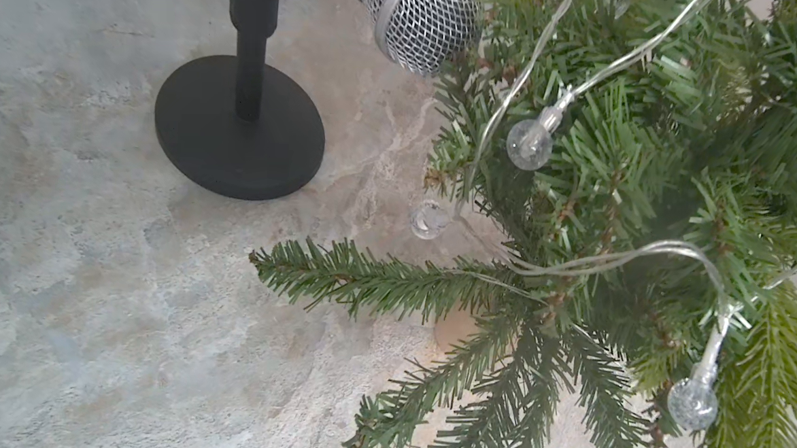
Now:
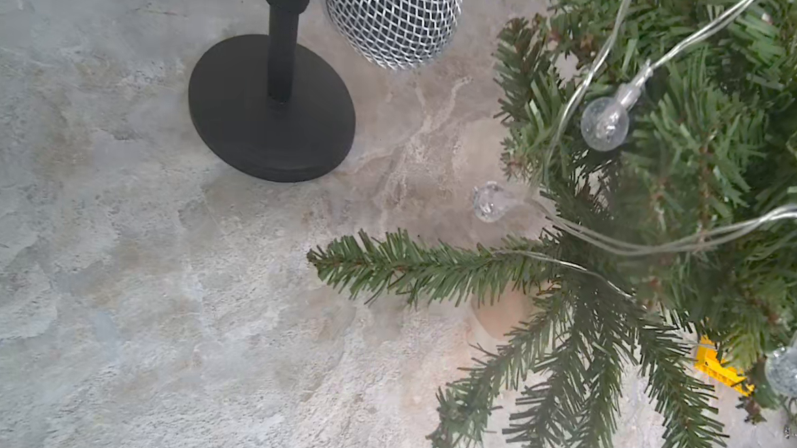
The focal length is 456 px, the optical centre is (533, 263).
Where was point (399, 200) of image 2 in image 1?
[369, 216]
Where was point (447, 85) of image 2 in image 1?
[416, 103]
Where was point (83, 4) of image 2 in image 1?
[46, 25]
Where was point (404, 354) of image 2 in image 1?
[374, 368]
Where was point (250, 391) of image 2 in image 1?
[217, 409]
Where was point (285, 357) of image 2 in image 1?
[253, 373]
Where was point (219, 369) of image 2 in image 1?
[186, 387]
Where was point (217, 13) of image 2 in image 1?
[184, 34]
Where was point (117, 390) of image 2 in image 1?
[79, 411]
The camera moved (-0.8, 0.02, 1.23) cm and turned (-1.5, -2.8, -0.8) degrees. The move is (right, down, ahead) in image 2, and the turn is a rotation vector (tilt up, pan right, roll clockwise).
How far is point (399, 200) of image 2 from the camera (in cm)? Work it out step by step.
In image 1: (369, 216)
Lens distortion: small
Without the rotation = (369, 216) rotated by (1.5, 2.8, 0.8) degrees = (394, 203)
Disparity in x = 394 − 399 = -5 px, too small to triangulate
Depth by eye ≈ 38.7 cm
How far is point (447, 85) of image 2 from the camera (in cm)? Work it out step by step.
In image 1: (416, 103)
Lens distortion: small, but non-square pixels can throw off triangulation
Depth by eye ≈ 44.6 cm
